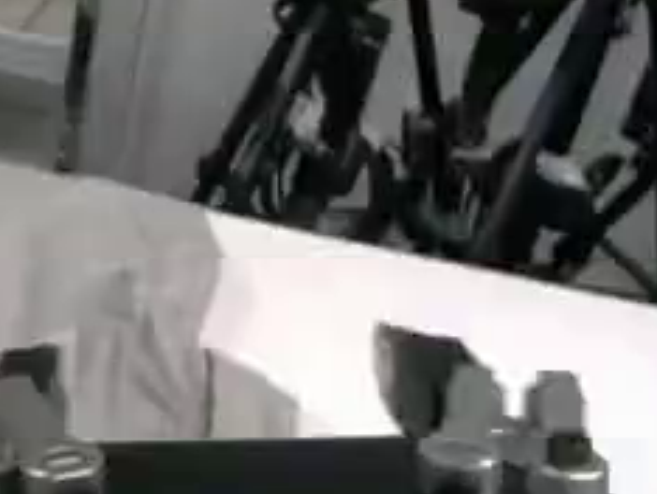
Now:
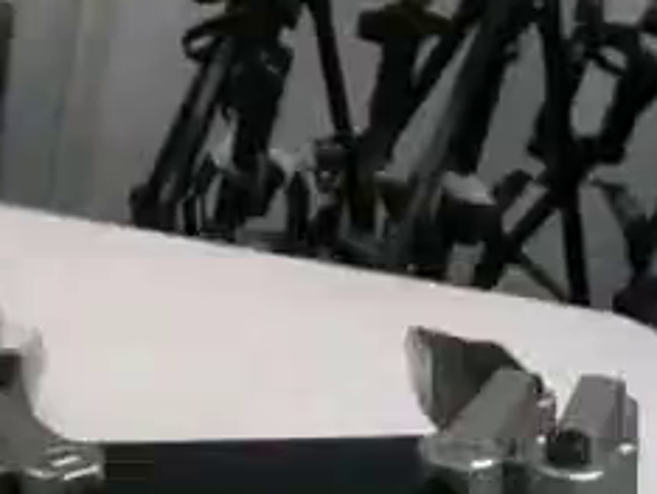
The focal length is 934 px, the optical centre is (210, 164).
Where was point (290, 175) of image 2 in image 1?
[376, 152]
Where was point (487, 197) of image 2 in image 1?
[578, 181]
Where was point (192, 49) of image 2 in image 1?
[282, 16]
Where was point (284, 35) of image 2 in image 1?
[380, 3]
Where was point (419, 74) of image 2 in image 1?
[517, 47]
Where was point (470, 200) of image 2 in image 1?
[561, 183]
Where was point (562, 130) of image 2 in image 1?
out of view
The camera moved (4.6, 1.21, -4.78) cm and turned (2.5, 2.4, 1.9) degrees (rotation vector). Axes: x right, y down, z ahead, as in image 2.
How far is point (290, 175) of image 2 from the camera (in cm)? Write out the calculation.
Same point in image 1: (376, 152)
Lens distortion: small
Without the rotation = (376, 152) rotated by (-2.5, -2.4, -1.9) degrees = (336, 188)
Shift in x = 336 - 290 = 46 px
Pixels from centre = 336 - 210 = 126 px
Depth = (focal length · move right - pixels from centre · move ahead) / shift = (934 · 4.6 - 126 · (-4.78)) / 46 = (4296.4 - (-602.28)) / 46 = 4898.68 / 46 = 106.5 cm
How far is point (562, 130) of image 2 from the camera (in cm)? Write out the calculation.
Same point in image 1: out of view, so can't triangulate
Depth by eye ≈ 113.3 cm
